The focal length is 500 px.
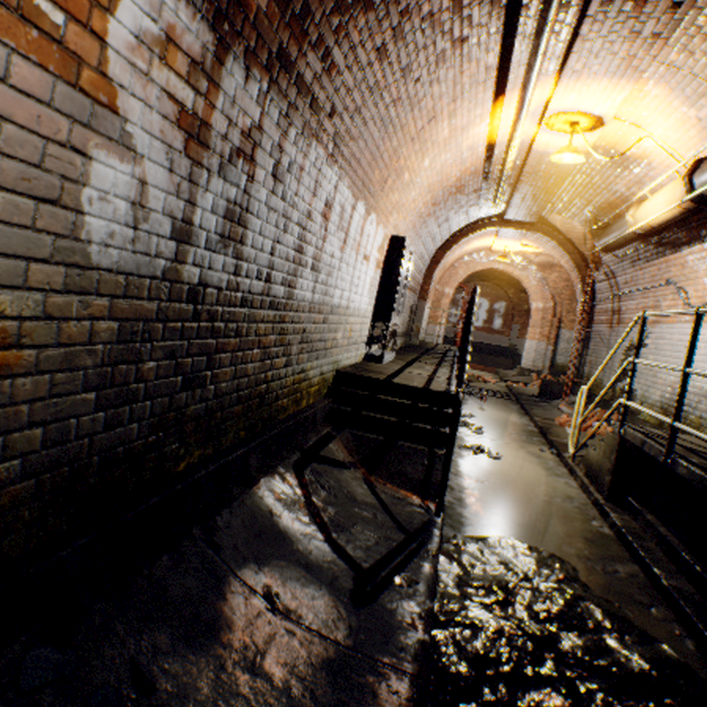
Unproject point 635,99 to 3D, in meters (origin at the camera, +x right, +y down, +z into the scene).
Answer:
(3.42, -3.10, 6.19)

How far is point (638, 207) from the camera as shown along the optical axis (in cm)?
756

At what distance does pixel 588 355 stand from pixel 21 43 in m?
13.8

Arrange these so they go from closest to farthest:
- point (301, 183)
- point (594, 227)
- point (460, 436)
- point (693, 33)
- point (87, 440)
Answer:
point (87, 440), point (301, 183), point (693, 33), point (460, 436), point (594, 227)

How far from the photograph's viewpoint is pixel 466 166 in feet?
27.9

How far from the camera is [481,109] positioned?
643 cm

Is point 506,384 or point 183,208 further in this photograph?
point 506,384

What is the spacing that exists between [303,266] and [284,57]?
159 cm

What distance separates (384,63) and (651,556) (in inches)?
183

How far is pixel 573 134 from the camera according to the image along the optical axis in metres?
7.31

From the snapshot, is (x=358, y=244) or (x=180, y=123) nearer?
(x=180, y=123)

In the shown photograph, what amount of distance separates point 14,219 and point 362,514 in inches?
126

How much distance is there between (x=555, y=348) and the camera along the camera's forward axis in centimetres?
1970

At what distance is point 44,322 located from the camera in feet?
5.31

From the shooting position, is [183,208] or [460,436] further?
[460,436]

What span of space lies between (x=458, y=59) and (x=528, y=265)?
51.0ft

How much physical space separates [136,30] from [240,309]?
63.3 inches

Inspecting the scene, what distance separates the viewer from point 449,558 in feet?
12.4

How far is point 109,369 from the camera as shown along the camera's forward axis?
6.51ft

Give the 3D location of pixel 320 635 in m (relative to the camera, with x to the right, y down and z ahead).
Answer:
(-0.16, 1.35, 2.47)

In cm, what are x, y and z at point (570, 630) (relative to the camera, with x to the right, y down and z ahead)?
(128, 164, 311)

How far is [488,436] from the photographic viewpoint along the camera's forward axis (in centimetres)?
862

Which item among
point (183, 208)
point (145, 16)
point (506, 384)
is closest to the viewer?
point (145, 16)
